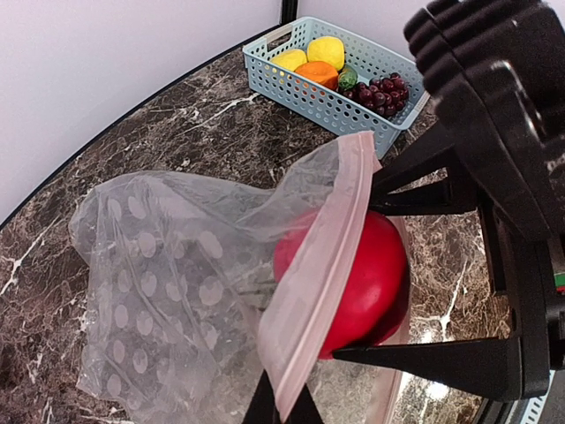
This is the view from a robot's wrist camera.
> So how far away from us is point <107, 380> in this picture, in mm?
277 mm
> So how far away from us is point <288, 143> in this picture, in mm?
456 mm
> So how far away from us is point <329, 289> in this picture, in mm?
88 mm
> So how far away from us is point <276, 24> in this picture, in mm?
701 mm
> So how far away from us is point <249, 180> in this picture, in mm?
418 mm
